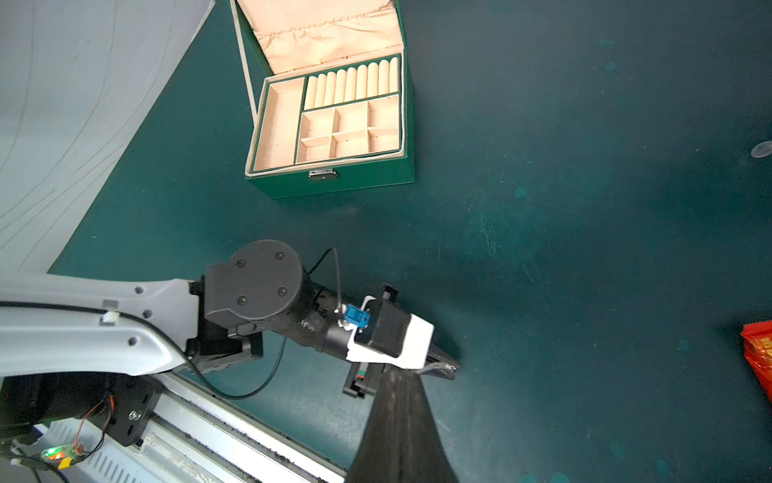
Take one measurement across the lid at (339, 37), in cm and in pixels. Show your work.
Real size ≈ 21.9 cm
Opposite edges: (255, 37), (402, 37)
Size in the image = 402 - 255 = 147 px
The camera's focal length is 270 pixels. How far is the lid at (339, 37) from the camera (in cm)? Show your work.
Depth = focal length * real size / size in the image = 270 * 21.9 / 147 = 40.2 cm
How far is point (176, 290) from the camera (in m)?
0.210
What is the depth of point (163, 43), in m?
0.588
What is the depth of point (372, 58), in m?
0.403
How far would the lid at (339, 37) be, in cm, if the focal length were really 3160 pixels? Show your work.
Depth = focal length * real size / size in the image = 3160 * 21.9 / 147 = 470.8 cm
